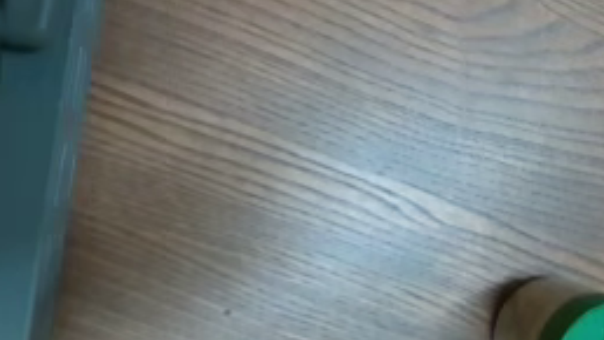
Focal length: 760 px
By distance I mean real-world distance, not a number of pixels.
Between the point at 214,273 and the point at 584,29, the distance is 10 inches.
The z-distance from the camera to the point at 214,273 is 16 inches.
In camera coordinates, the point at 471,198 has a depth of 17 inches.
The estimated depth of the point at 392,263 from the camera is 17 inches.
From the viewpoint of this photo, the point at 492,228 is 17 inches away.
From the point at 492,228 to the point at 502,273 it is 1 inch.
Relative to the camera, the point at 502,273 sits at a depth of 17 inches.
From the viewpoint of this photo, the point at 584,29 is 17 inches away.
